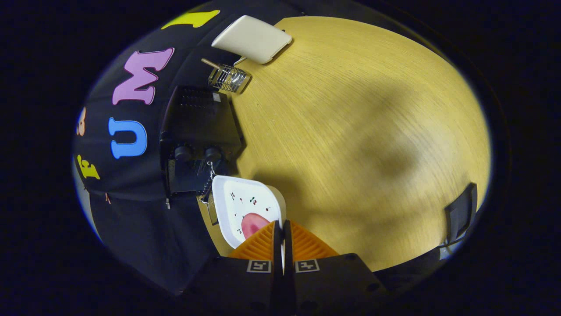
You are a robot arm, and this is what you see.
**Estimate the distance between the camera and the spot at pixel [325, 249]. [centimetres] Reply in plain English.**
Roughly 8.3 cm.

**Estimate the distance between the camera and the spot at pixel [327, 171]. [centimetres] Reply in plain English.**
Roughly 19.7 cm.

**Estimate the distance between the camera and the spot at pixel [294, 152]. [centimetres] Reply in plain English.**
Roughly 23.6 cm.

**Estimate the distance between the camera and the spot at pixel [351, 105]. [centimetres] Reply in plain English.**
Roughly 16.5 cm.

